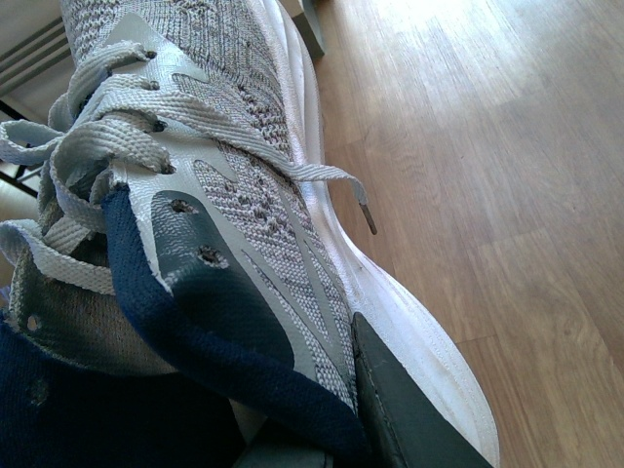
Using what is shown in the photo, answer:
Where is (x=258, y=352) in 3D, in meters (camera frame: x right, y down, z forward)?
(-0.010, 0.022, 0.074)

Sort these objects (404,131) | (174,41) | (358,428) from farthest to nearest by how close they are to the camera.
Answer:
(404,131) → (174,41) → (358,428)

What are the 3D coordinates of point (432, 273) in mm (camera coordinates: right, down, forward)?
(177, 51, 572)

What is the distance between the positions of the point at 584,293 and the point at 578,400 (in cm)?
12.9

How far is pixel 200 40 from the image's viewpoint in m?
0.12

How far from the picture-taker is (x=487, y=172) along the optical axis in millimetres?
605

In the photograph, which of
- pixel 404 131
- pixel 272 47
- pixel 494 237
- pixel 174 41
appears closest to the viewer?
pixel 174 41

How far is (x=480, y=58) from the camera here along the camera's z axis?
70.0 centimetres

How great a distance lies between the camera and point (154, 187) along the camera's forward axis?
0.08 meters

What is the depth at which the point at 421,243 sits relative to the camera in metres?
0.60

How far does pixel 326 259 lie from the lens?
0.10 m

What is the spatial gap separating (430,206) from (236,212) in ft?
1.90

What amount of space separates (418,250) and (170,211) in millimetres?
557

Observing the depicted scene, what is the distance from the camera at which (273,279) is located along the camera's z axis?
0.07m

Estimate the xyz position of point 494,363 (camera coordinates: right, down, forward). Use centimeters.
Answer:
(23.5, 16.1, 49.7)

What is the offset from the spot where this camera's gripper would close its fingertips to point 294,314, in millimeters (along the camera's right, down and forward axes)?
(-11, -8, -28)

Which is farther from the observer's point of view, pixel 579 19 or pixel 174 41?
pixel 579 19

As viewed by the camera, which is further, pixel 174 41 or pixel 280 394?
pixel 174 41

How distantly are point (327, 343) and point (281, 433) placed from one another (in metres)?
0.02

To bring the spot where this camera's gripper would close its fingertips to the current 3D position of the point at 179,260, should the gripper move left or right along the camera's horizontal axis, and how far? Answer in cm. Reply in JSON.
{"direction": "left", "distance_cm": 3.3}

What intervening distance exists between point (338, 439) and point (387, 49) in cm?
85.6

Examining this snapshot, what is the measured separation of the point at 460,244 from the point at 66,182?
564mm

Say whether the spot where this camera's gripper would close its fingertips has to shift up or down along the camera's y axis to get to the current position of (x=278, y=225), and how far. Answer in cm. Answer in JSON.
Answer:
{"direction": "up", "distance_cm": 2.5}

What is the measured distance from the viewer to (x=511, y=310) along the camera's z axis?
1.674ft

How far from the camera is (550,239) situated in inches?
20.69

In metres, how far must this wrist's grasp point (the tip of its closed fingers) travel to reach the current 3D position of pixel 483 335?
0.48
